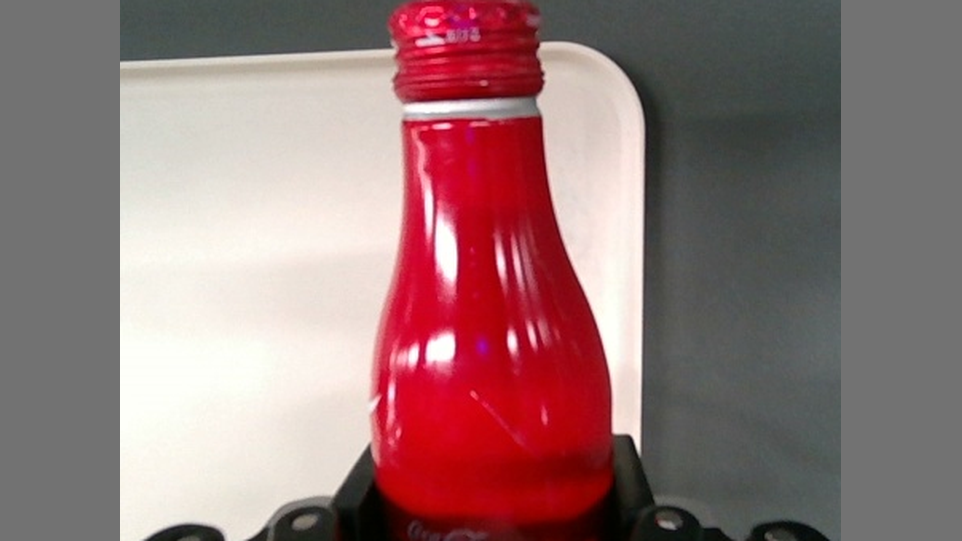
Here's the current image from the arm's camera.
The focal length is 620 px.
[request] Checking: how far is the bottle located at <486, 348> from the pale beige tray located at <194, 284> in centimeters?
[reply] 22.1 cm
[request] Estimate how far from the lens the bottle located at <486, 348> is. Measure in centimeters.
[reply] 11.1 cm
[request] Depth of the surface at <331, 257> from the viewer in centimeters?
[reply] 27.2 cm
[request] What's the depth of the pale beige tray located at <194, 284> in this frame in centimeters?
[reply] 29.0 cm
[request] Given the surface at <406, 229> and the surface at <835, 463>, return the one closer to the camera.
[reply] the surface at <406, 229>
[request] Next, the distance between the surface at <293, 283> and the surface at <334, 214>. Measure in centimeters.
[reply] 3.7 cm
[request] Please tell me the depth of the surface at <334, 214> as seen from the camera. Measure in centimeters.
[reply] 26.9 cm
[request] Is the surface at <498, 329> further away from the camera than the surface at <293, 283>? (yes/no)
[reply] no
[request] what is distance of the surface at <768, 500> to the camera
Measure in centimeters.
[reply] 24.5 cm
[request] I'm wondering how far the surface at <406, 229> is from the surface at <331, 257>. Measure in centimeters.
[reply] 16.1 cm
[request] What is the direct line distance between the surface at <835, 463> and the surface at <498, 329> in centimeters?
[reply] 19.9 cm
